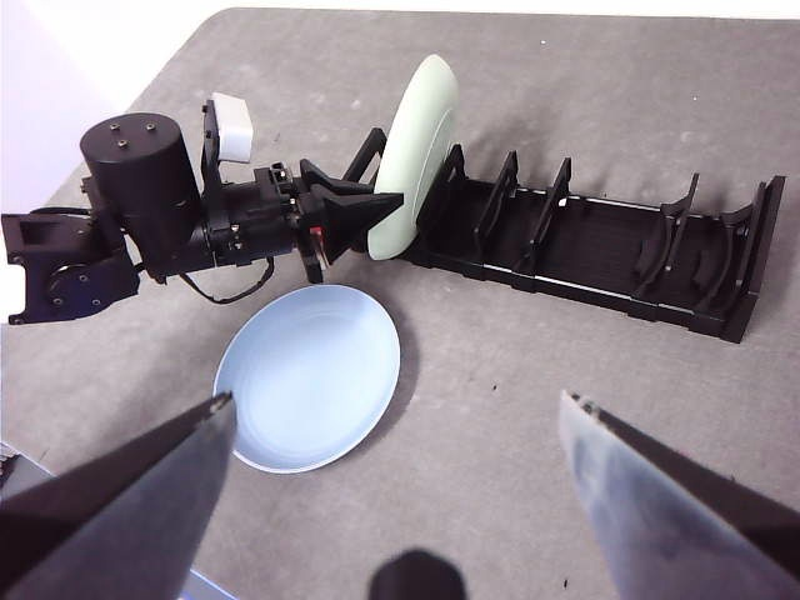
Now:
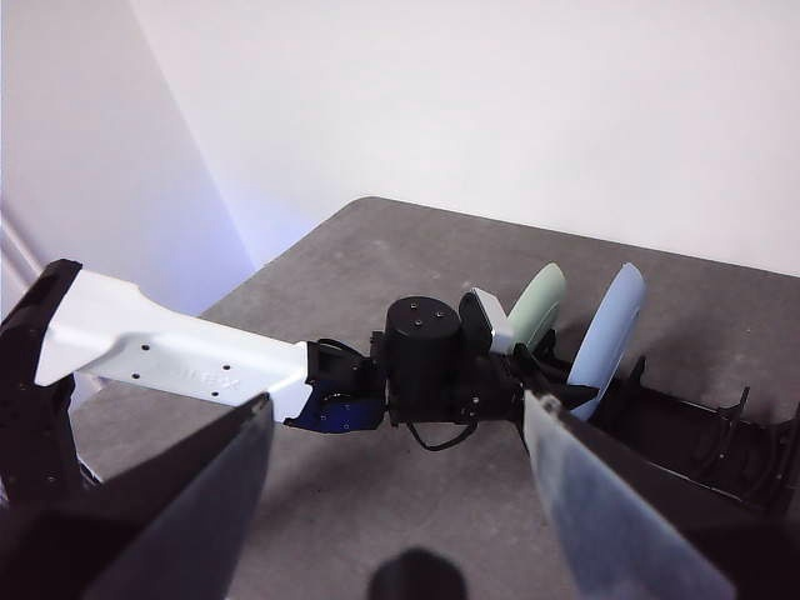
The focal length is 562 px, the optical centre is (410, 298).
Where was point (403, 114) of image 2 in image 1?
out of view
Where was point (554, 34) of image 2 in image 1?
out of view
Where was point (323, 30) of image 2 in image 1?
out of view
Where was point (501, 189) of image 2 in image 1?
out of view
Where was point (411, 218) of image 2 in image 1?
[281, 27]
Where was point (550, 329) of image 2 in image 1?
[454, 144]
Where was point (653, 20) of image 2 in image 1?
out of view
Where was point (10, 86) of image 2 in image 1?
out of view
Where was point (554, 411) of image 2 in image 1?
on the gripper
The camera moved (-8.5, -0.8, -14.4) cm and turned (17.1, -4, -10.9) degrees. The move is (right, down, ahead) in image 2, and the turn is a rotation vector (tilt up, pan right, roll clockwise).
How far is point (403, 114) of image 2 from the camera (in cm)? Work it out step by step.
Match in image 1: out of view, so can't triangulate
Depth by eye ≈ 107.5 cm
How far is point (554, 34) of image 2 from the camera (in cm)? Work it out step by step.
Match in image 1: out of view, so can't triangulate
Depth by eye ≈ 81.7 cm
